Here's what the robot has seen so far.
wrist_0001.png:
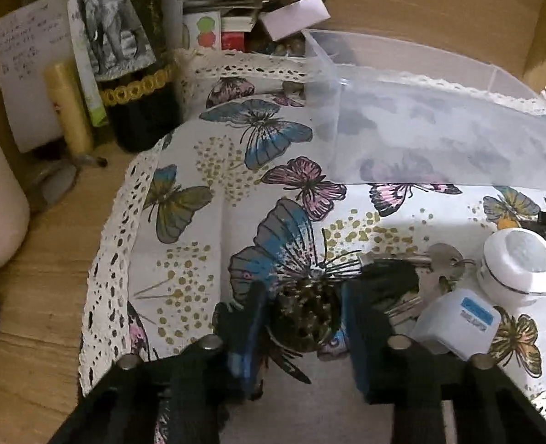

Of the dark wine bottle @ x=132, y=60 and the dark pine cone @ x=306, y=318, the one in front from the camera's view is the dark pine cone.
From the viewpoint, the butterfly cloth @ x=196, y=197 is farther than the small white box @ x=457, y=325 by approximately 94 millimetres.
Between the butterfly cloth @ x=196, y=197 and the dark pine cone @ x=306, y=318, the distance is 107 millimetres.
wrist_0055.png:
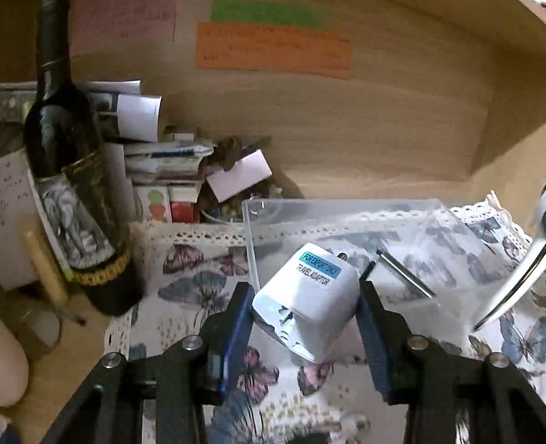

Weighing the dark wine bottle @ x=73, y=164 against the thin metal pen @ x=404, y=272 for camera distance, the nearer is the dark wine bottle.
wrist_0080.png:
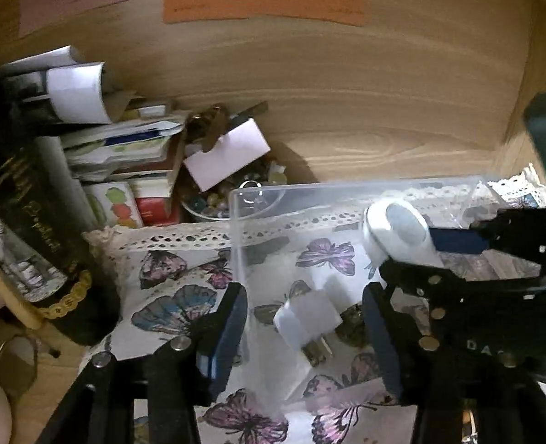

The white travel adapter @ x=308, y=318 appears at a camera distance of 176 millimetres.
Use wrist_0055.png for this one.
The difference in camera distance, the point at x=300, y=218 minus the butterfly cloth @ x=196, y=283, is 57 millimetres.
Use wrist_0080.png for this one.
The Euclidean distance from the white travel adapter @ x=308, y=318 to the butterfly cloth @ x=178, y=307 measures 105 millimetres.
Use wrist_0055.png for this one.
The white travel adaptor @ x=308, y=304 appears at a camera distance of 89 millimetres.
